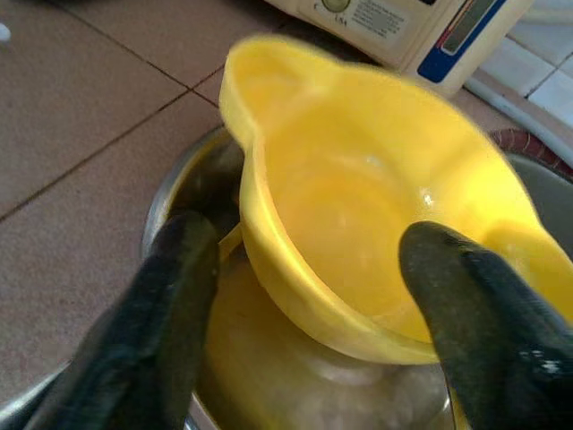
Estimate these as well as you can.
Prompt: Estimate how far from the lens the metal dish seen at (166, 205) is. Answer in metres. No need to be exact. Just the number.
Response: 0.13

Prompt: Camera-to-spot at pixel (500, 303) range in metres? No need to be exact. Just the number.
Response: 0.06

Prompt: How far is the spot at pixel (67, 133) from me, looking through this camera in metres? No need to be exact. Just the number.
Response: 0.16

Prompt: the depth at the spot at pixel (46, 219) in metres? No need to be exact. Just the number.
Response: 0.14

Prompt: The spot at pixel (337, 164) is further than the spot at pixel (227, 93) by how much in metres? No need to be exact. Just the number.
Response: 0.06

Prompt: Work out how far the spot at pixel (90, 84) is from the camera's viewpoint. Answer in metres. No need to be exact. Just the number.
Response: 0.18

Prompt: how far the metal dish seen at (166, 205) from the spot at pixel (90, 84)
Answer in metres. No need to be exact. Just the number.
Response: 0.10

